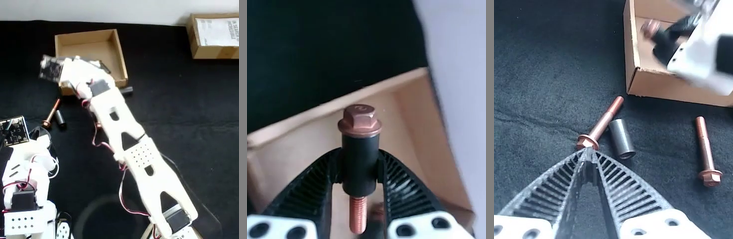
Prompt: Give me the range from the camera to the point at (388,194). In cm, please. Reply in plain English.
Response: The point at (388,194) is at a depth of 9.5 centimeters.

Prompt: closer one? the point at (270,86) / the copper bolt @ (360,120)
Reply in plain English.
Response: For the point at (270,86) versus the copper bolt @ (360,120), closer to the camera is the copper bolt @ (360,120).

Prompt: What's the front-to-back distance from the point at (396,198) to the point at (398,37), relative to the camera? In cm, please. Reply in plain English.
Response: Measured from the camera, the point at (398,37) sits behind the point at (396,198) by 16.4 centimeters.

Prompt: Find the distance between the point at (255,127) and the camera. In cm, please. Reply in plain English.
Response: The point at (255,127) has a depth from the camera of 14.0 centimeters.

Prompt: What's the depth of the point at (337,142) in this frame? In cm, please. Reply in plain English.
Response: The point at (337,142) is at a depth of 17.6 centimeters.

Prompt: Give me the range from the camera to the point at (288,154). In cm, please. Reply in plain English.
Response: The distance from the camera to the point at (288,154) comes out to 14.9 centimeters.

